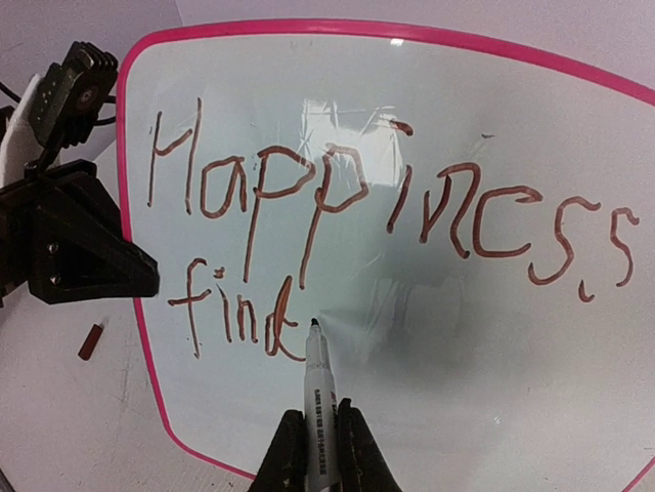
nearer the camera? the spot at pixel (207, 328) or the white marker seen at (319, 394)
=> the white marker seen at (319, 394)
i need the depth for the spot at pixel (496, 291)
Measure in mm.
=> around 126 millimeters
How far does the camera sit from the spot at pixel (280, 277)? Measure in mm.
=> around 151 millimeters
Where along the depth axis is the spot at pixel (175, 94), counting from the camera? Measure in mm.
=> around 134 millimeters
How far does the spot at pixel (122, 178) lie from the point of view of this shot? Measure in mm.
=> around 155 millimeters
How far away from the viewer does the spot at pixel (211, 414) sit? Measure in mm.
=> around 204 millimeters
